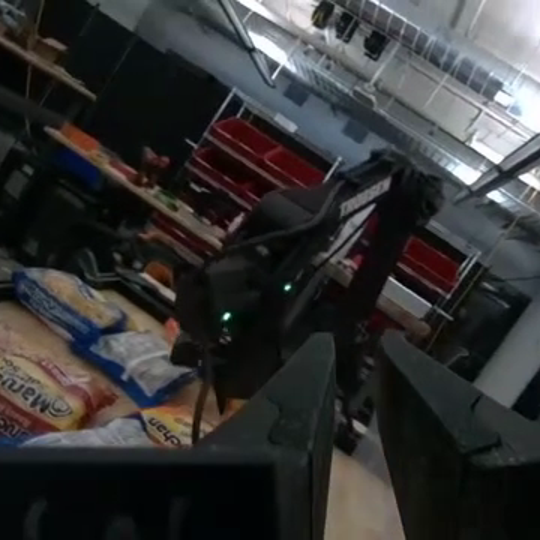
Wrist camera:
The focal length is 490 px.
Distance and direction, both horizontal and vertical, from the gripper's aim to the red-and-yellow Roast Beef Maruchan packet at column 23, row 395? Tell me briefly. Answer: 236 millimetres left and 159 millimetres down should do it.
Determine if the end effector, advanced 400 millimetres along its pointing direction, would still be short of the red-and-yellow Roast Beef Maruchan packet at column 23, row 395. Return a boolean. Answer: False
